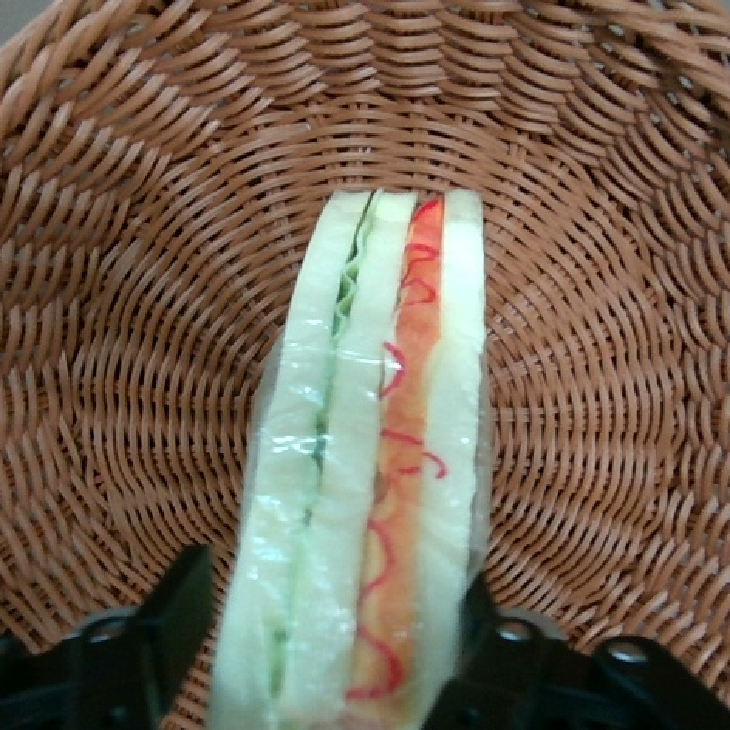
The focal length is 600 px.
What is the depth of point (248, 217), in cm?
20.0
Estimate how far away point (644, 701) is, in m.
0.09
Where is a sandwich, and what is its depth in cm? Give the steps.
Location: (373, 466)
Edges: (249, 451), (488, 491)
Size in pixels = √((488 − 249)² + (491 − 451)²) = 242 px
Physical size ≈ 5.7 cm
Distance = focal length × physical size / size in pixels = 600 × 5.7 / 242 = 14.1 cm
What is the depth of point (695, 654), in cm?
19.6
